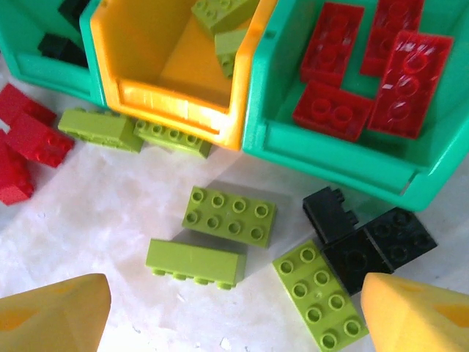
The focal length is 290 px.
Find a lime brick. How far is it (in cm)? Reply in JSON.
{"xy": [334, 323], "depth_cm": 17.3}
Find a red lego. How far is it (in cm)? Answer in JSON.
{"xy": [418, 60], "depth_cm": 18.3}
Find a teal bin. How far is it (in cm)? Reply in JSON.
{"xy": [403, 171], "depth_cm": 16.6}
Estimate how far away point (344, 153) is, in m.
0.175
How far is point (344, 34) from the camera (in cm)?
21.8
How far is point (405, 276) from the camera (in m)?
0.189
